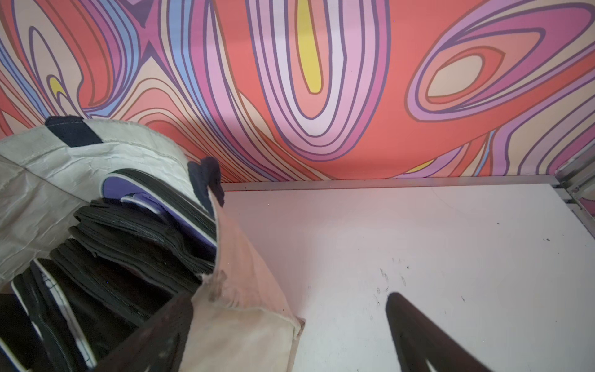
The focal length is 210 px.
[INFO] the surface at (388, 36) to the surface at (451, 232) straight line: 29.5 cm
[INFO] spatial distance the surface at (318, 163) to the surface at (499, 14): 29.9 cm
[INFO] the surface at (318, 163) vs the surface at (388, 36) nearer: the surface at (388, 36)
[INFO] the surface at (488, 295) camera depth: 28.3 cm
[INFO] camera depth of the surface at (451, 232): 34.1 cm
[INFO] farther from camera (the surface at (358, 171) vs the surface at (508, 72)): the surface at (358, 171)
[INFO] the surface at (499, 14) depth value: 23.8 cm
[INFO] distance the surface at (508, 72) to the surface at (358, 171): 24.3 cm
